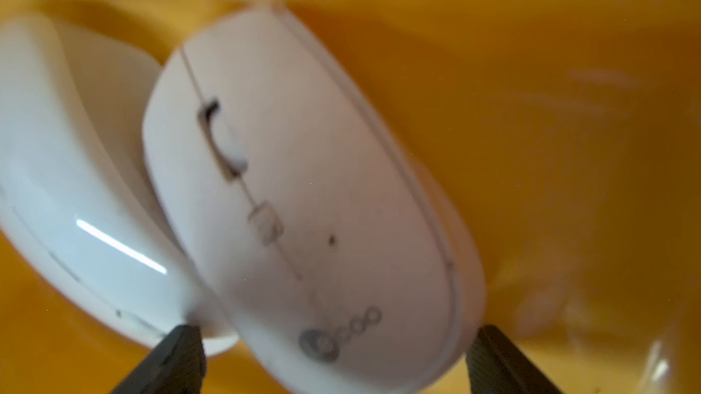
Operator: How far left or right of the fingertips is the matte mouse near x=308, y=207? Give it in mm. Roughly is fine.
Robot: left by 8
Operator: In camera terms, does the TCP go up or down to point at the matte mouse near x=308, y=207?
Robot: up
